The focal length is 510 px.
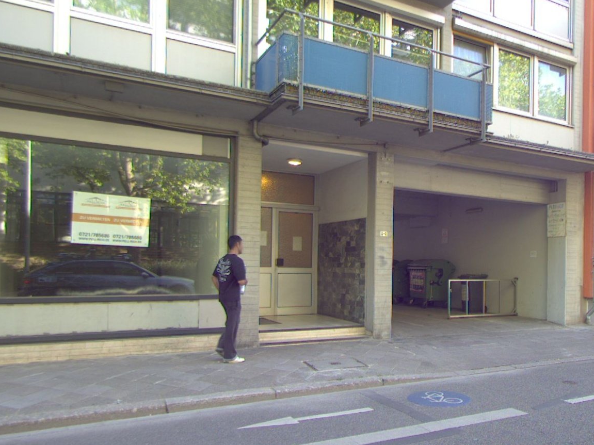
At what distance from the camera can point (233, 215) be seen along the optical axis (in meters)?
8.36

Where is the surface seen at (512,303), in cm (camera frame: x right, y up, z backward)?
(570, -207, -1274)

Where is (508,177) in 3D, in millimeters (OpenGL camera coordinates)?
(4932, 1043, -11399)

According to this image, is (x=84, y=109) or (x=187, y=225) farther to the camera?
(x=187, y=225)

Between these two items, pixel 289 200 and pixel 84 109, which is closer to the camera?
pixel 84 109

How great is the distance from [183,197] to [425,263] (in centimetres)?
706

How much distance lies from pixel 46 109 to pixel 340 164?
17.1 ft

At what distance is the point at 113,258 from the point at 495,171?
50.4 feet

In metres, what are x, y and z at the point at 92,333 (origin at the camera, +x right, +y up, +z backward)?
(-2.87, -1.54, -7.65)

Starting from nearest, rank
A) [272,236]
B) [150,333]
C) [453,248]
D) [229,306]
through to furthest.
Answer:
[229,306] < [150,333] < [272,236] < [453,248]

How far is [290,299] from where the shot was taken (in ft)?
37.2

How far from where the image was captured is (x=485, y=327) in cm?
1025

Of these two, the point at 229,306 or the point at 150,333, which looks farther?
the point at 150,333

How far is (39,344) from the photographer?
7404 millimetres

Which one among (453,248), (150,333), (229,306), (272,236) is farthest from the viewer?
(453,248)

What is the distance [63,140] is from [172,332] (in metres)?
3.02

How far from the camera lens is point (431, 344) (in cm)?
854

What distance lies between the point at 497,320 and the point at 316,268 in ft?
14.0

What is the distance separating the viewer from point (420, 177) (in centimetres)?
1048

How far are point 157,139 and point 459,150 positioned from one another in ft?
19.0

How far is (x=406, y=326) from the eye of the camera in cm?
999

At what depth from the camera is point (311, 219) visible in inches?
456

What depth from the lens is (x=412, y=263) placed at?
50.2ft
